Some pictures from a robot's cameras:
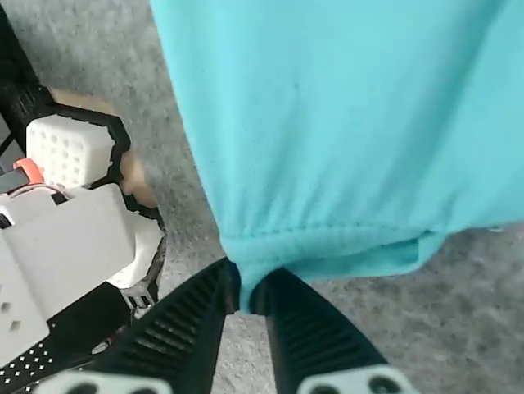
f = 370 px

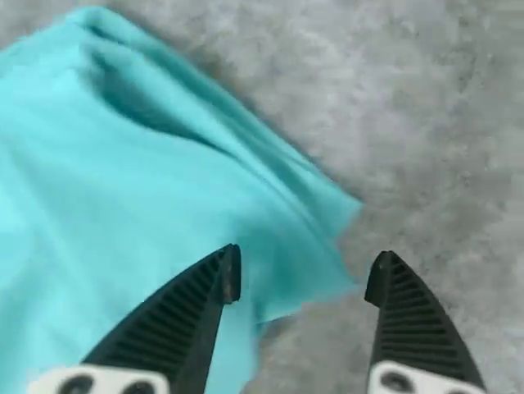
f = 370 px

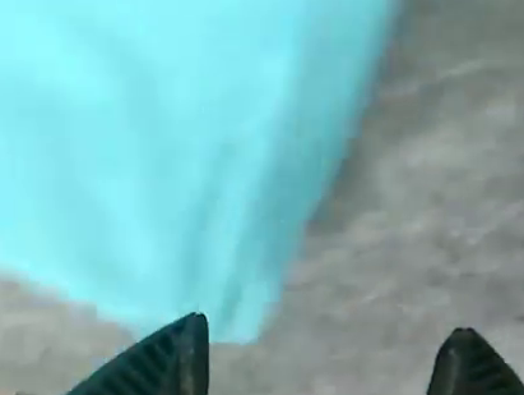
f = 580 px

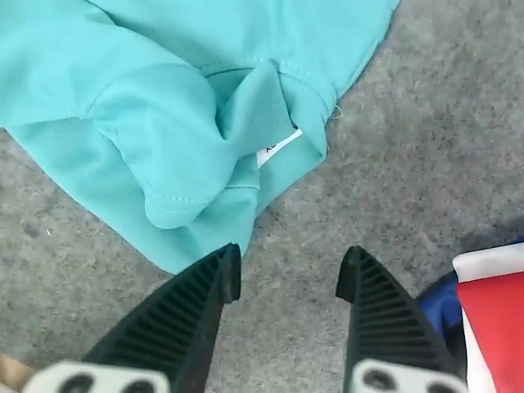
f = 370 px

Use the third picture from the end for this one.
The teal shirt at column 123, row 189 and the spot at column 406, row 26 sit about 112mm from each other.
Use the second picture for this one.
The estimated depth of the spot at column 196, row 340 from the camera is 90mm.
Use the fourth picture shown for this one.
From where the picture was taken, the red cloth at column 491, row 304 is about 178mm away.
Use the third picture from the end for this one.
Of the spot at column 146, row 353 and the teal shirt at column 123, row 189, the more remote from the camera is the teal shirt at column 123, row 189.
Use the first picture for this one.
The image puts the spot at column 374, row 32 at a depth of 100mm.
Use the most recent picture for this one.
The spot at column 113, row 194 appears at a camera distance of 187mm.
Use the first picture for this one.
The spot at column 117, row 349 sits 83mm from the camera.
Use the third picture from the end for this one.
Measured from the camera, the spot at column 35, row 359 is 148mm away.
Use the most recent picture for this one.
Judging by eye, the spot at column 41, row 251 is 197mm from the camera.
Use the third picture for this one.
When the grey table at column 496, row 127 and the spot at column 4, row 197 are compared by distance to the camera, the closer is the grey table at column 496, row 127.
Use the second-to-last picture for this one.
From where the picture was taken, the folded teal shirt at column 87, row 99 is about 159mm away.
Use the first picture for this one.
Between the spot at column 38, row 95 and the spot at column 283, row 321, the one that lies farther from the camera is the spot at column 38, row 95.
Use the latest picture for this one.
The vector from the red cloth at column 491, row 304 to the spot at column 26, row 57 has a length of 238mm.
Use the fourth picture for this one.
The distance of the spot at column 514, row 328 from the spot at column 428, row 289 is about 59mm.
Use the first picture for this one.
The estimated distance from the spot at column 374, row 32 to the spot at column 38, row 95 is 193mm.
